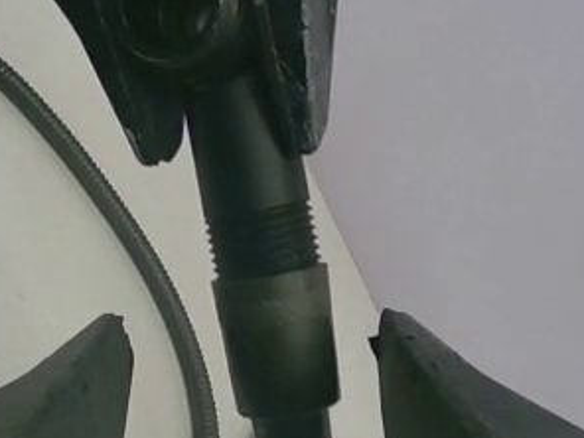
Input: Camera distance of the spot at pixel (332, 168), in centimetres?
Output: 74.6 cm
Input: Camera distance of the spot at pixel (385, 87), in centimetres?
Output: 71.7 cm
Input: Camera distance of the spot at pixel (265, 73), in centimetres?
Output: 12.9 cm
